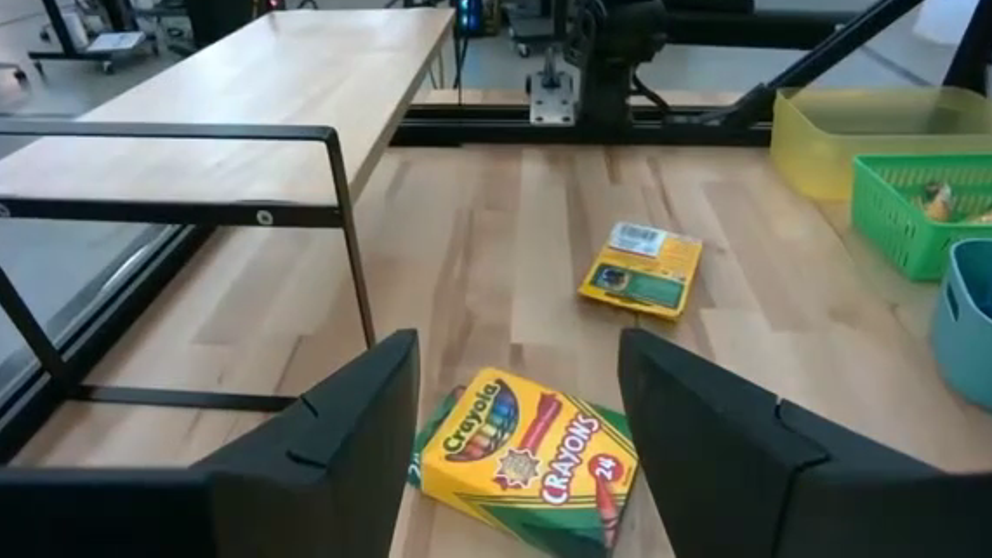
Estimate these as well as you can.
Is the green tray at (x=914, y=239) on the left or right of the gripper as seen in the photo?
right
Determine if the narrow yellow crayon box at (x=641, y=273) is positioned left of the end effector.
nope
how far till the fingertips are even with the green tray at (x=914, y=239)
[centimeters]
28.2
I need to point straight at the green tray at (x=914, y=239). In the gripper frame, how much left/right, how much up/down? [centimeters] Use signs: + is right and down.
[30.7, 7.3]
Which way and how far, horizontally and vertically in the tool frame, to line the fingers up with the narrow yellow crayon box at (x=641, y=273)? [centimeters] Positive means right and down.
[11.5, 10.2]
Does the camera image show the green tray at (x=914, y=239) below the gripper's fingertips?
nope
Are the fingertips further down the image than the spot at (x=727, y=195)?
yep
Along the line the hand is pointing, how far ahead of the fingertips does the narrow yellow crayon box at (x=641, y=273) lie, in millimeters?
287
